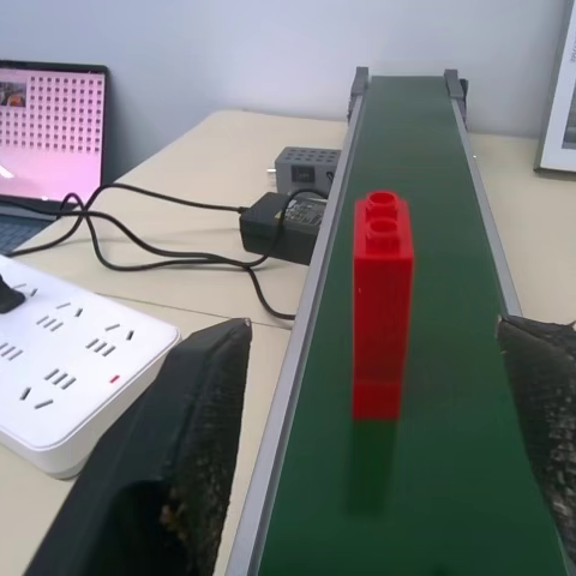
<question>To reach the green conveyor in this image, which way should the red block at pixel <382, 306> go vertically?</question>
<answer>down</answer>
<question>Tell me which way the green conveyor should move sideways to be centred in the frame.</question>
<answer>left</answer>
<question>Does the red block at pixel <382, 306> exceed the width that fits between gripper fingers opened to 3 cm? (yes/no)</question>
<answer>no</answer>
